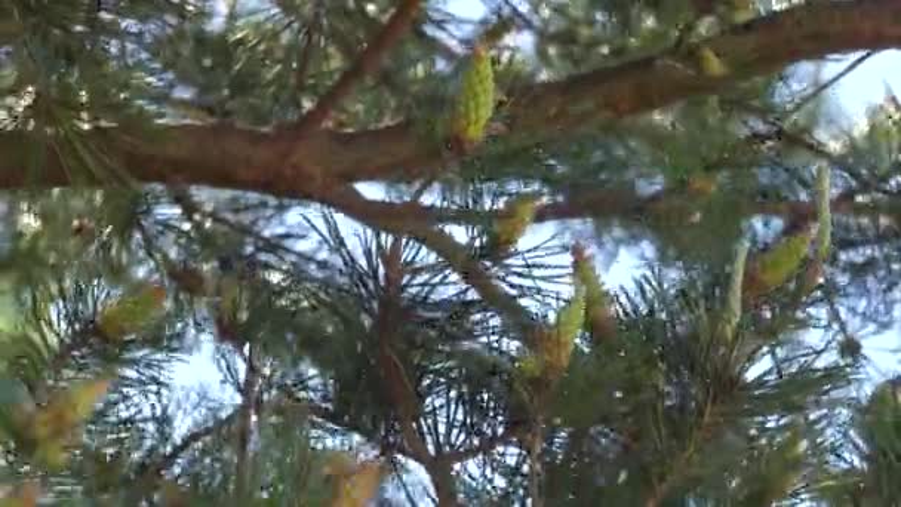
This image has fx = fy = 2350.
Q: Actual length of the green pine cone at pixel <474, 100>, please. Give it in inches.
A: around 1.6 in
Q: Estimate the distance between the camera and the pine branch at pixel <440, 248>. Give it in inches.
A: around 44.9 in
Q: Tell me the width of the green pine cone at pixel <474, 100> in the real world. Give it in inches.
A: around 0.6 in
